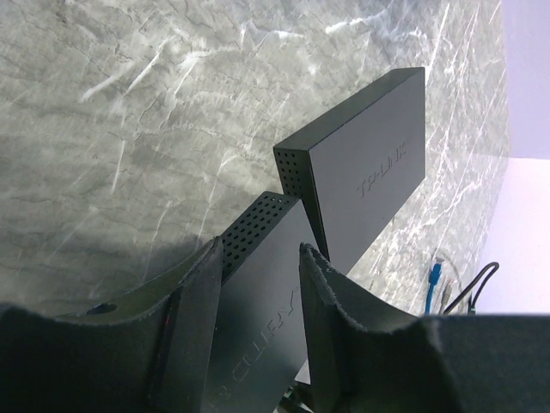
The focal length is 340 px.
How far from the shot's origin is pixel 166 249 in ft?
0.49

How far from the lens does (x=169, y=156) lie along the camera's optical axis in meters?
0.14

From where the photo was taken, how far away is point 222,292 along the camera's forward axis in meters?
0.14

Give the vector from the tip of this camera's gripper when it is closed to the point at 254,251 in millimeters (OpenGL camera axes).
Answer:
(-3, -2, -6)

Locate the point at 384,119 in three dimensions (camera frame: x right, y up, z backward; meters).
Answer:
(0.075, 0.061, -0.227)

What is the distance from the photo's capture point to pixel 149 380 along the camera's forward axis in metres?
0.07

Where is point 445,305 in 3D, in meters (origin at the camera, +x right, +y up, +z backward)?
(0.304, -0.170, -0.591)

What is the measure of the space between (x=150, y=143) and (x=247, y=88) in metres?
0.06

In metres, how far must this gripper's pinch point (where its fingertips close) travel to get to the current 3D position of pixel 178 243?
0.04

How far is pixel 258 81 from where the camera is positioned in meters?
0.17

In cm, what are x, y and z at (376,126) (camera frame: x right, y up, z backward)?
(6.8, 5.4, -22.1)

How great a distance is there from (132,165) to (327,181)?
0.10 m

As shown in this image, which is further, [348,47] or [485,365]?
[348,47]

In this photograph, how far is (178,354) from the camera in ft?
0.27

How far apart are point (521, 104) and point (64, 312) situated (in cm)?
84.4

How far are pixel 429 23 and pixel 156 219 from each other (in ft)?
1.04

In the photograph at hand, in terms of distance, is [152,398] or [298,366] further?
[298,366]

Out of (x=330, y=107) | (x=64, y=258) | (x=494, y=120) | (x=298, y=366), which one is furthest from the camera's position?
(x=494, y=120)

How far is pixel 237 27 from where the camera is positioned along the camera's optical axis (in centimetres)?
15.5

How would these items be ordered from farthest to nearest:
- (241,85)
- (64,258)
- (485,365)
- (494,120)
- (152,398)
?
(494,120)
(241,85)
(64,258)
(152,398)
(485,365)

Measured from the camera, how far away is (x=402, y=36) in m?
0.28

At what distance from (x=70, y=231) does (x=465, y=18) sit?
0.46 metres

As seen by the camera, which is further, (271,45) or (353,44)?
(353,44)

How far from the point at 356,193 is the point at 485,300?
0.77 metres

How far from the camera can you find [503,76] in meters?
0.60

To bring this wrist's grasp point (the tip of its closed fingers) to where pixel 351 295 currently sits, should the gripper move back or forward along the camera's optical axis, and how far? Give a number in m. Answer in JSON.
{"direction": "back", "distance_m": 0.063}

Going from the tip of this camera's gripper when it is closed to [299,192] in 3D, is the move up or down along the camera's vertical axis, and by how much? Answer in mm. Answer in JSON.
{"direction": "up", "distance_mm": 27}
